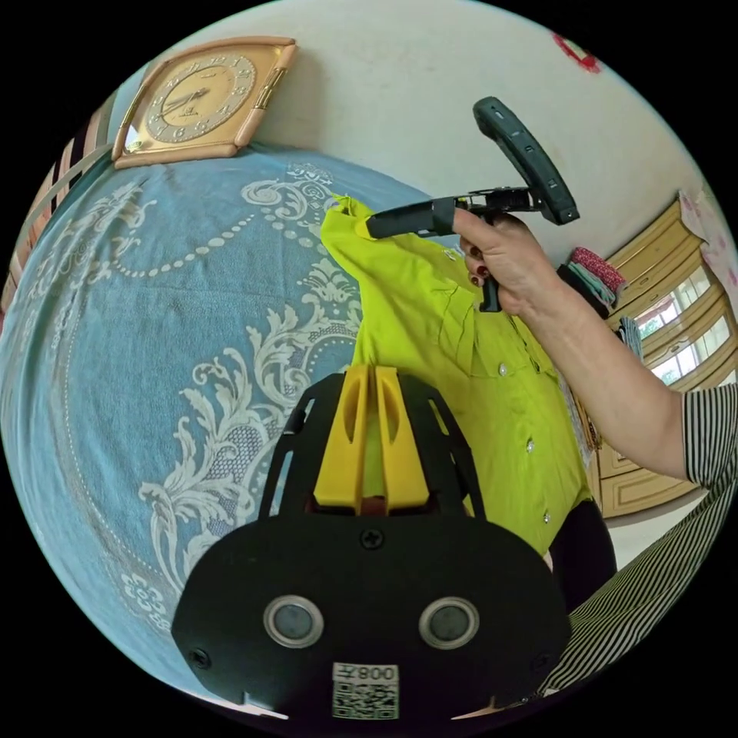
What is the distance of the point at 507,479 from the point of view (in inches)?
10.94

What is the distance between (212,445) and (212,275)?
188 mm

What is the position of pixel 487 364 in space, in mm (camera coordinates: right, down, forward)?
(211, -21, 359)

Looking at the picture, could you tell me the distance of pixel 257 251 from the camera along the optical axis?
0.766 feet

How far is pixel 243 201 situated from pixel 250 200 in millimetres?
15

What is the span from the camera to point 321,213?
322 millimetres

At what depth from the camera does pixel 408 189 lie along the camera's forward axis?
57.4cm

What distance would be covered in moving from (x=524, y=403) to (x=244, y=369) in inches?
19.02

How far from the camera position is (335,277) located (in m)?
0.275

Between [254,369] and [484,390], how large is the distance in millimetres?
329

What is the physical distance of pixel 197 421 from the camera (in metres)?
0.145

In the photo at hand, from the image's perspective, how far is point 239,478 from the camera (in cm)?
14.6

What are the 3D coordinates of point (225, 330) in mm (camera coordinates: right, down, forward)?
(-145, -45, 184)

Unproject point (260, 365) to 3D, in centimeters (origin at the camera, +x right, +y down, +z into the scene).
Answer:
(-10.5, -1.0, 19.0)

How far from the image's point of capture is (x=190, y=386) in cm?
15.1

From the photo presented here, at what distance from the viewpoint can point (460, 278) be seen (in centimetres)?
43.0

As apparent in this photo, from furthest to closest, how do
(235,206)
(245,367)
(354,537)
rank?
(235,206)
(245,367)
(354,537)

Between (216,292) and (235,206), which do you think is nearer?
(216,292)

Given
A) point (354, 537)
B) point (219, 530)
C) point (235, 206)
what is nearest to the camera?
point (354, 537)

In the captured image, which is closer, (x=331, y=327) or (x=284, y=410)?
(x=284, y=410)

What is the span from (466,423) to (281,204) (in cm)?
46.5

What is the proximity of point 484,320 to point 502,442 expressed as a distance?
251mm
